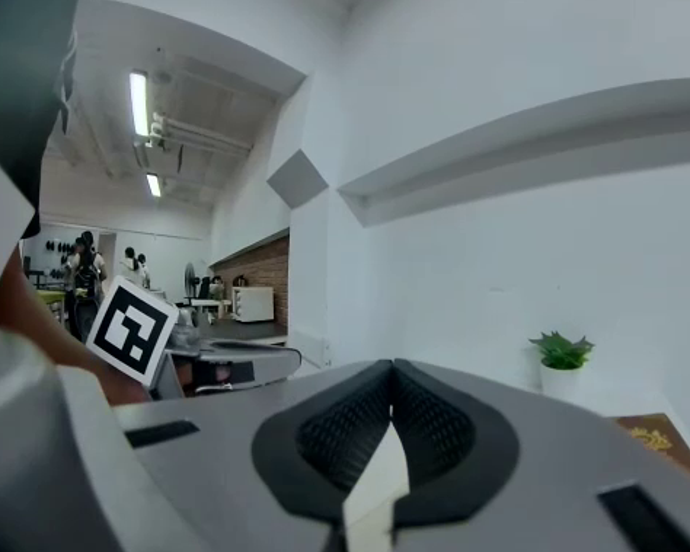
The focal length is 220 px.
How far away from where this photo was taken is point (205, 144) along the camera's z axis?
9.022 feet

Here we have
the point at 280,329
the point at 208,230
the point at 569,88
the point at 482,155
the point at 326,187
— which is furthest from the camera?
the point at 208,230

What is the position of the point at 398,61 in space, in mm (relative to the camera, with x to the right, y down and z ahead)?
(179, -894, 656)

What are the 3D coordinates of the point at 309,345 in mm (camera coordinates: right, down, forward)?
(-161, 306, 972)

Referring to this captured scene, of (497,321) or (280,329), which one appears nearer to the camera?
(497,321)

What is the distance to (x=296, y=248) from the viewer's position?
1.155 m

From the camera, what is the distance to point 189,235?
199.73 inches

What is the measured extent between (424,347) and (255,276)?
6.807 feet

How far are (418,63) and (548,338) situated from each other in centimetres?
104.1

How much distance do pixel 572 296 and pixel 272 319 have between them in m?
1.927

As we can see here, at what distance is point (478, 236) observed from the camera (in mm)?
600

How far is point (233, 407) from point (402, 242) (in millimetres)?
845

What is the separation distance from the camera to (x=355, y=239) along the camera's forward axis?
1002 millimetres

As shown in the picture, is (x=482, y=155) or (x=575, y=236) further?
(x=482, y=155)

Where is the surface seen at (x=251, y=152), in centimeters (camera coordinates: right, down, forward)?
(-134.5, -163.6, 271.2)

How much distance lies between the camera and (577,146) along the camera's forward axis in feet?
1.086

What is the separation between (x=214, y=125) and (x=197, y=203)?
3032 millimetres

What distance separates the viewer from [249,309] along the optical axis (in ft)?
5.589

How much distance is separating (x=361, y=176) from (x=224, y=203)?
402.8cm

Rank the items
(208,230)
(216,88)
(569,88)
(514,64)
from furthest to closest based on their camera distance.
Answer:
(208,230)
(216,88)
(514,64)
(569,88)

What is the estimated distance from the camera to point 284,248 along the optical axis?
1787mm

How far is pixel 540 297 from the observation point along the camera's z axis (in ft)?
1.492

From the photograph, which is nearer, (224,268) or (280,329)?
(280,329)
